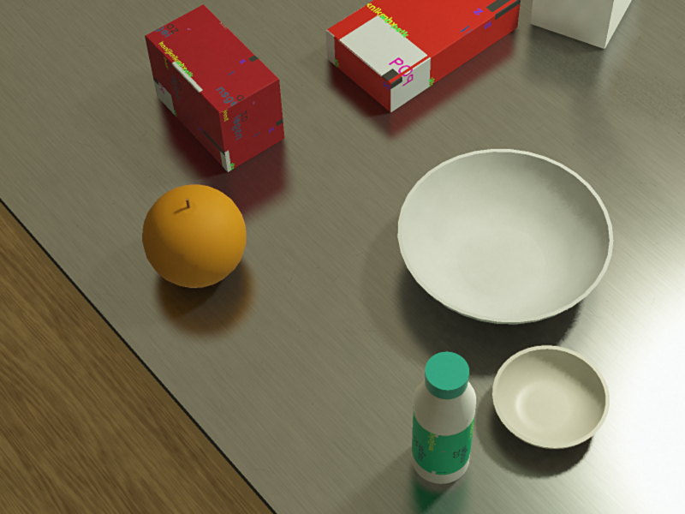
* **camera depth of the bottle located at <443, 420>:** 930 mm
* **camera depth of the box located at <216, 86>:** 1136 mm
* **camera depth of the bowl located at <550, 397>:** 1042 mm
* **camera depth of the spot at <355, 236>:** 1140 mm
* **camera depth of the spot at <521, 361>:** 1046 mm
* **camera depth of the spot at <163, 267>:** 1071 mm
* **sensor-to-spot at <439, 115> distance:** 1216 mm
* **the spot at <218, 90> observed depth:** 1134 mm
